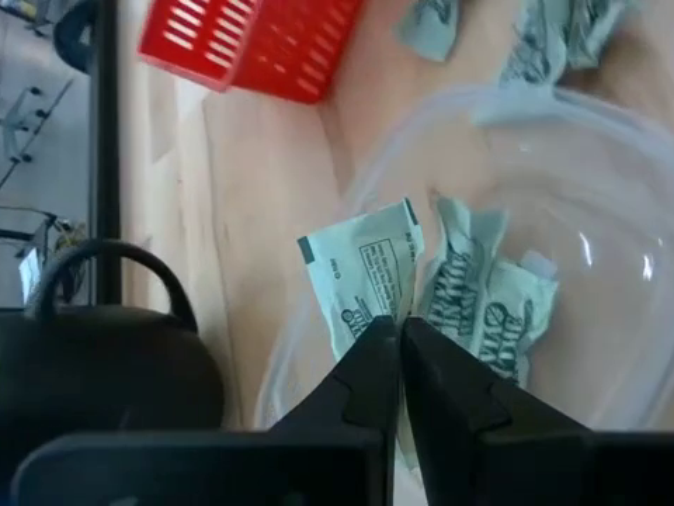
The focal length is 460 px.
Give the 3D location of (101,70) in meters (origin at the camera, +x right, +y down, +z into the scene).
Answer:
(-0.215, -0.166, 0.425)

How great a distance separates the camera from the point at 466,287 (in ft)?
0.470

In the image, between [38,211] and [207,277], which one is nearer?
[207,277]

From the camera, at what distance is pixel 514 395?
66 mm

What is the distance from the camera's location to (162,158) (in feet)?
1.139

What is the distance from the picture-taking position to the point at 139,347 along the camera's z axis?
0.219 m

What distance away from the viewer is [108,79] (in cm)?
42.4

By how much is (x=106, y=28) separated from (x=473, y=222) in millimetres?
445

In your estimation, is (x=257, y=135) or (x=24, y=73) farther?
(x=24, y=73)

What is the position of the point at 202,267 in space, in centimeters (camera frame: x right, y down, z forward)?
(-8.3, 0.9, 28.7)

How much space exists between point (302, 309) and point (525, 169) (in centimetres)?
11.6

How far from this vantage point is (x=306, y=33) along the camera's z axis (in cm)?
20.7

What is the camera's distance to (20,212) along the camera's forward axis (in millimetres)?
3238

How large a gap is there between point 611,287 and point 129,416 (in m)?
0.196

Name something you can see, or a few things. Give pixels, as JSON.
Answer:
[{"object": "clear container", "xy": [636, 183]}]

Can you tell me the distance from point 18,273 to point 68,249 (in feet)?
11.338

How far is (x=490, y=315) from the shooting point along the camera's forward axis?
141 millimetres

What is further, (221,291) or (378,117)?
(221,291)
